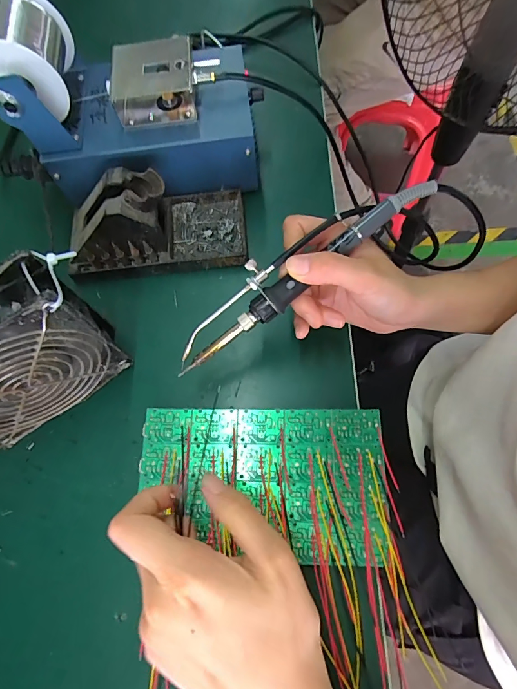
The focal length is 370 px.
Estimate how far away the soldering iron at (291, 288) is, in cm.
25.4
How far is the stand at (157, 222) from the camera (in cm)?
32.7
